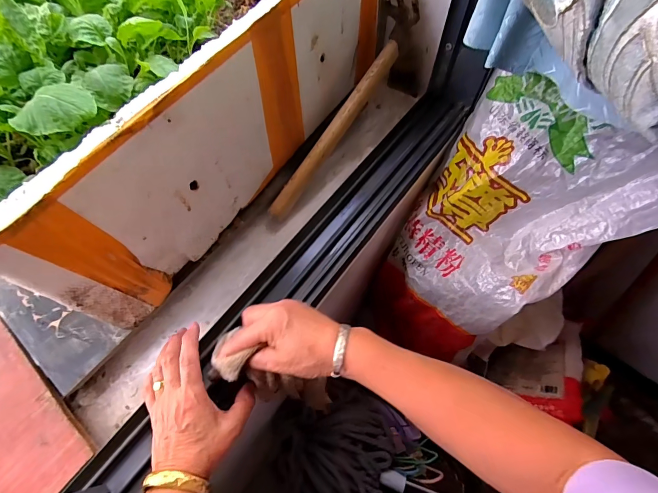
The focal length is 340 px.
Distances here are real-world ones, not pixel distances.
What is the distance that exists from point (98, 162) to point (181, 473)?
28.6 cm

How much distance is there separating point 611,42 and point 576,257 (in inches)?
12.11

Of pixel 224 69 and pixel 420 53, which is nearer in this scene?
pixel 224 69

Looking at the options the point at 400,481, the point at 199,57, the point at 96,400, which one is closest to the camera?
the point at 199,57

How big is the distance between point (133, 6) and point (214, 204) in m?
0.303

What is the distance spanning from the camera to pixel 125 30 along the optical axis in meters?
0.408

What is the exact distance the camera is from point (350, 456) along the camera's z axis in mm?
635

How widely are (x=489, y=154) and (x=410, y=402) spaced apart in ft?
1.139

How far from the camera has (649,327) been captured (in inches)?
44.80

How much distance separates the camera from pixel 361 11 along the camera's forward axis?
0.505 metres

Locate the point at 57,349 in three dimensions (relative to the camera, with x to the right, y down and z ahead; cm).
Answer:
(-33.3, 12.7, 42.2)

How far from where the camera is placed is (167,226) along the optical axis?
1.253 feet

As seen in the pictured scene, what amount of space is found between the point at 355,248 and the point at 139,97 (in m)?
0.298

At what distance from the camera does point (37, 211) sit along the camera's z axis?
0.835 feet

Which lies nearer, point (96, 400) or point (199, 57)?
point (199, 57)

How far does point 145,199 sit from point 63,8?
1.062 ft

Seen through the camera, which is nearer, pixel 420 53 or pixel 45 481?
pixel 45 481

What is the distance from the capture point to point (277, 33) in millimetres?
377

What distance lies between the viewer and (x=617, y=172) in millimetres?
383

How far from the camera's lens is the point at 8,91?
36.0 cm

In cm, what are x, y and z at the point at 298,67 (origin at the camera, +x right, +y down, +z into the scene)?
(-3.9, -23.0, 43.9)

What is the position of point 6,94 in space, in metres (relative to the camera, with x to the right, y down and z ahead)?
(-0.338, -0.160, 0.360)

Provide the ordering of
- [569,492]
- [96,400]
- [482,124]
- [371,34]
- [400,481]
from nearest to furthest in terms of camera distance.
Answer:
[569,492] → [96,400] → [482,124] → [371,34] → [400,481]
